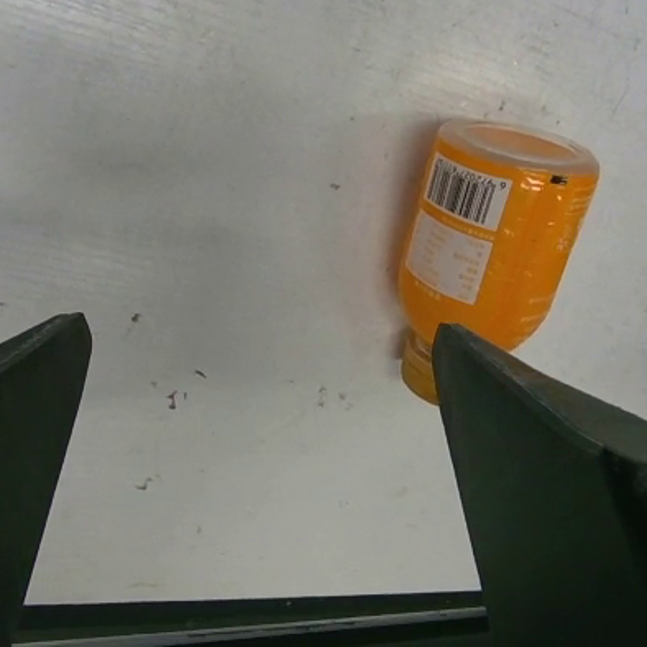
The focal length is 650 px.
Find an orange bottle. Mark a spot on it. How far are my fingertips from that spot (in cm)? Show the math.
Where the fingertips would meet: at (257, 334), depth: about 14.9 cm
Orange bottle: at (496, 245), depth: about 23.4 cm
Forward = object depth - fingertip depth = 23.4 - 14.9 = 8.5 cm
Right of the fingertips: about 8.4 cm
Down from the fingertips: about -2.3 cm
Distance = sqrt(forward^2 + right^2 + down^2) = sqrt(8.5^2 + 8.4^2 + (-2.3)^2) = 12.2 cm
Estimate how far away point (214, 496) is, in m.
0.298
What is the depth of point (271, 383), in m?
0.289
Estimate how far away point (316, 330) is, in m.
0.288
